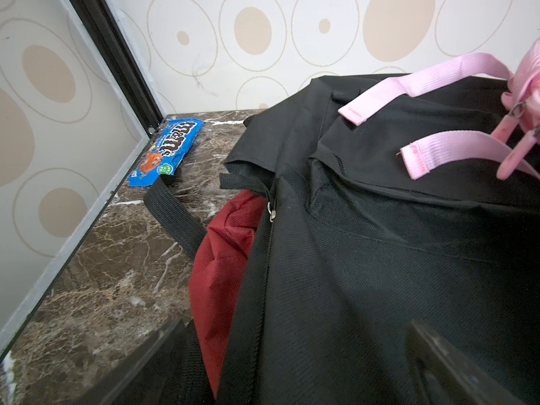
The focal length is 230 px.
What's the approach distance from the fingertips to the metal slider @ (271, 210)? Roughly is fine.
0.07 m
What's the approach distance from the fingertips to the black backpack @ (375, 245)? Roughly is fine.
0.05 m
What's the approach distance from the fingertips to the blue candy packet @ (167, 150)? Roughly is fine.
0.23 m
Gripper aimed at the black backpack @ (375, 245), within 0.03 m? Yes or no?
no
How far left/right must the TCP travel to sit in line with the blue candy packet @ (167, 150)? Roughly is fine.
left: 0.17 m
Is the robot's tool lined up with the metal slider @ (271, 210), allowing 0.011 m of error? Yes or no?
no
